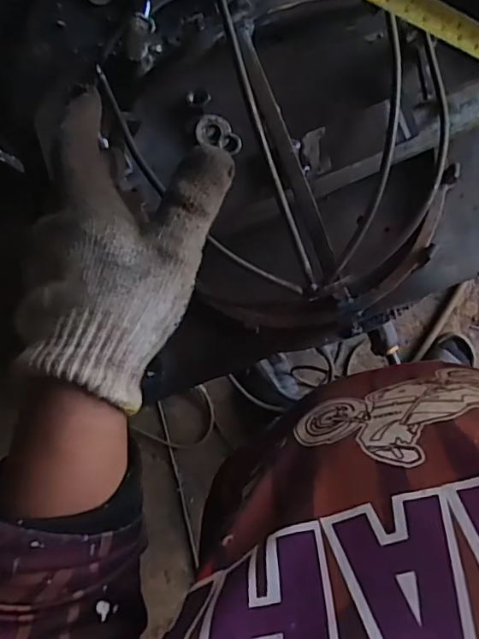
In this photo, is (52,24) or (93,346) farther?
(52,24)

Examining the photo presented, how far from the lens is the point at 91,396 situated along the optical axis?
0.814 feet

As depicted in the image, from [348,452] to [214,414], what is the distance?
101.4 cm

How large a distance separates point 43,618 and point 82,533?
4.0cm

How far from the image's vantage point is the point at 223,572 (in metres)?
0.244

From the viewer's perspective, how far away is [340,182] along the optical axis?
0.401 metres

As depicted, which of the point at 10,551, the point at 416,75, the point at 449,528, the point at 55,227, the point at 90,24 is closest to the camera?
the point at 449,528

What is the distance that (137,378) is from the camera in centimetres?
26.5

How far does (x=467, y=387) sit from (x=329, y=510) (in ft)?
0.350

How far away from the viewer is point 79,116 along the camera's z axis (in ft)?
0.984

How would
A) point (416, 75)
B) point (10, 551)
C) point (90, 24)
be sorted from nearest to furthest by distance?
1. point (10, 551)
2. point (416, 75)
3. point (90, 24)

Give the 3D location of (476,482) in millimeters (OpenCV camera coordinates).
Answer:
(97, 67, 226)

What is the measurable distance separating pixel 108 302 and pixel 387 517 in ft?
0.498

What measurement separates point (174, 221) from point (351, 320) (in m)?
0.179

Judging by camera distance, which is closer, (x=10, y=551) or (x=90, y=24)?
(x=10, y=551)

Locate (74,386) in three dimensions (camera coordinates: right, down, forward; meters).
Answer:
(-0.074, 0.030, 0.247)

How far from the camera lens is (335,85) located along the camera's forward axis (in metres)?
0.423

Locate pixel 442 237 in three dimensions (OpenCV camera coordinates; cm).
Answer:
(15.0, -6.1, 40.6)

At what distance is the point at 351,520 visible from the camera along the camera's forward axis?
0.233m

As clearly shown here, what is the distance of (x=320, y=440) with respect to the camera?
0.284m

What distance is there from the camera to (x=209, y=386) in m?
1.257

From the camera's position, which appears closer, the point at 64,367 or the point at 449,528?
the point at 449,528
